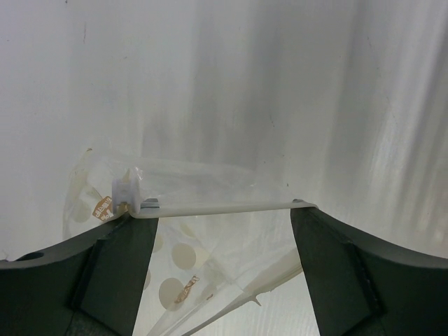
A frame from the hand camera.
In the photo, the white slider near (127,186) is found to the left of the gripper.
